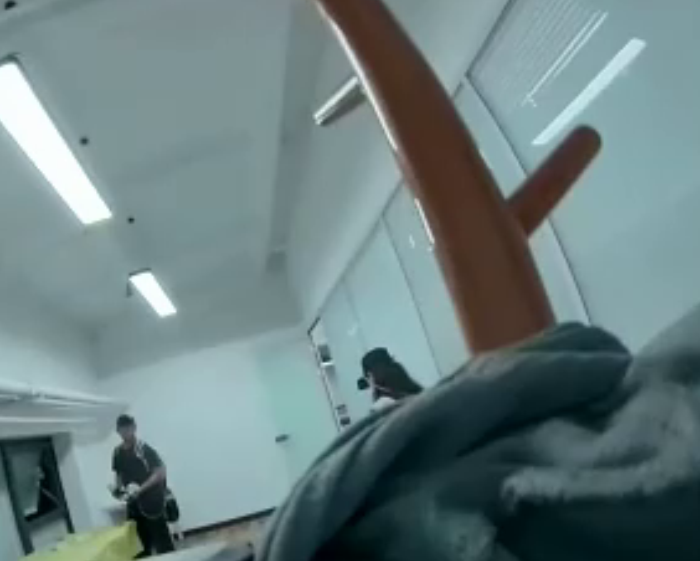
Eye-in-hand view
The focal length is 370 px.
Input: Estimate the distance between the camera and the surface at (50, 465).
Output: 8.1 ft.
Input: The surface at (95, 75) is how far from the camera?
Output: 5.1 ft.
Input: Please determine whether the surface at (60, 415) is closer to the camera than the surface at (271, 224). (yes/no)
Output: Yes.
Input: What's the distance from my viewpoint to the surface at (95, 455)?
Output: 9.6 ft.
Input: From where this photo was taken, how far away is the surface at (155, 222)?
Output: 9.6 ft.
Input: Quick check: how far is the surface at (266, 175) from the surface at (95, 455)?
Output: 10.7 ft.
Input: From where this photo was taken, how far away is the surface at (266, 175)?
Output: 10.3 ft.
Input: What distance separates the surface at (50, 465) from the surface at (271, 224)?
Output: 11.0 ft.
